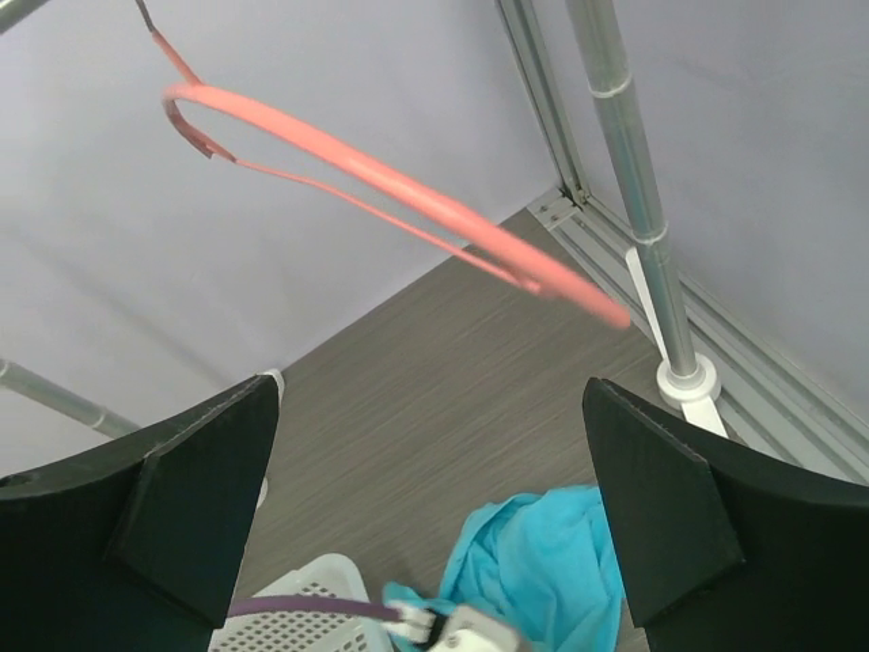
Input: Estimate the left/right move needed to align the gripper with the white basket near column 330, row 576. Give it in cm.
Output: 10.0 centimetres left, approximately.
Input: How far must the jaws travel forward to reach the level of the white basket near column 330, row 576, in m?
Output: 0.060 metres more.
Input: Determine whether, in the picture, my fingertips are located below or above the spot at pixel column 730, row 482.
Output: The fingertips appear above the spot at pixel column 730, row 482 in the picture.
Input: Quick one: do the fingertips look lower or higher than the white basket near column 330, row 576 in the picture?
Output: In the picture, the fingertips appear higher than the white basket near column 330, row 576.
